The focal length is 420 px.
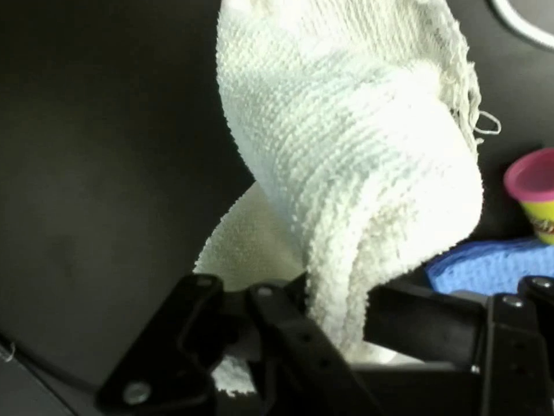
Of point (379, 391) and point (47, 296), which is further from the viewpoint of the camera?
point (47, 296)

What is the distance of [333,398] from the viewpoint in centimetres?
7.5

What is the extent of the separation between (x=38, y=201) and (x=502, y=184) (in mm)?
354

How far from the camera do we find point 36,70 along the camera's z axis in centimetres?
28.8

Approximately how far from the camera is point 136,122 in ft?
0.99

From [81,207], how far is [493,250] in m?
0.32

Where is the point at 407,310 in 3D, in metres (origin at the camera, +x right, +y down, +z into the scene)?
(0.039, 0.031, 0.130)

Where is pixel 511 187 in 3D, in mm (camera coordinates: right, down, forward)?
(162, -14, 300)

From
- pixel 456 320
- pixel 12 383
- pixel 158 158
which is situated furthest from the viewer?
pixel 12 383

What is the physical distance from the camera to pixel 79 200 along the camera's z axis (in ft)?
1.08

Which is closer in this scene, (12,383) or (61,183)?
(61,183)

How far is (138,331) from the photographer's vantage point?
0.38m

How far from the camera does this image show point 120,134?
0.31 metres

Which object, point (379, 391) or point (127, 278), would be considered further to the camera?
point (127, 278)

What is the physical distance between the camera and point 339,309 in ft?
0.42

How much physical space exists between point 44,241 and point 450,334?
0.33 meters

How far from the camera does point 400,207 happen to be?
0.13m

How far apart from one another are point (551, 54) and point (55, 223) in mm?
376

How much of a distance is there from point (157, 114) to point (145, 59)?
0.122 ft

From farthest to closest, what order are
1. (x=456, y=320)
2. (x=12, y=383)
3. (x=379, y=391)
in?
1. (x=12, y=383)
2. (x=456, y=320)
3. (x=379, y=391)

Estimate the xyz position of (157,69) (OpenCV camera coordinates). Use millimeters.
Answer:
(-82, -95, 287)

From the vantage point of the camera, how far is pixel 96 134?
12.08 inches
